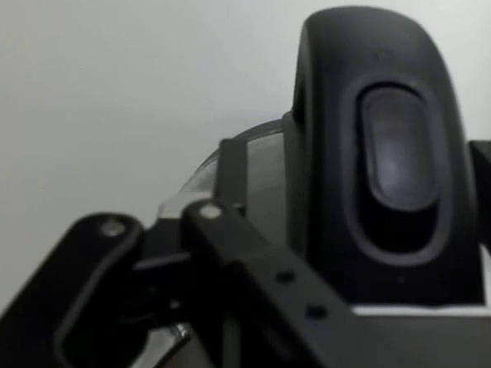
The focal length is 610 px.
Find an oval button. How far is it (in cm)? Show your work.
Pixel: (403, 150)
Endpoints: (364, 154), (432, 146)
Span in pixels = sqrt((432 - 364)^2 + (154 - 146)^2) = 68 px
True span: about 1.7 cm
Depth = focal length * true span / span in pixels = 610 * 1.7 / 68 = 15.2 cm
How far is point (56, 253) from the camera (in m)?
0.108
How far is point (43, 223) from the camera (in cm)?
35.0
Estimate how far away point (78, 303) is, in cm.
9.4
